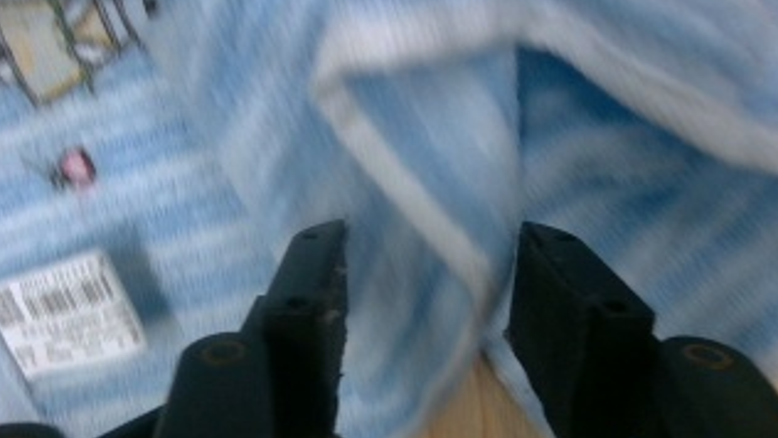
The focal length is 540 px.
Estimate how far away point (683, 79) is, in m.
0.10
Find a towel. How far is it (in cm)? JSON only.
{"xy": [658, 57], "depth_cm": 9.8}
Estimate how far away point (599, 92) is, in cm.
11.2
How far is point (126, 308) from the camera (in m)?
0.14
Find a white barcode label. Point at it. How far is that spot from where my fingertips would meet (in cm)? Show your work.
Where the fingertips would meet: pixel (420, 274), depth ≈ 11.2 cm
White barcode label: pixel (60, 311), depth ≈ 14.0 cm
Forward = object depth − fingertip depth = 14.0 − 11.2 = 2.8 cm
Right of the fingertips ≈ -9.2 cm
Down from the fingertips ≈ 1.1 cm
Straight-line distance = √(forward² + right² + down²) = √(2.8² + (-9.2)² + 1.1²) = 9.7 cm
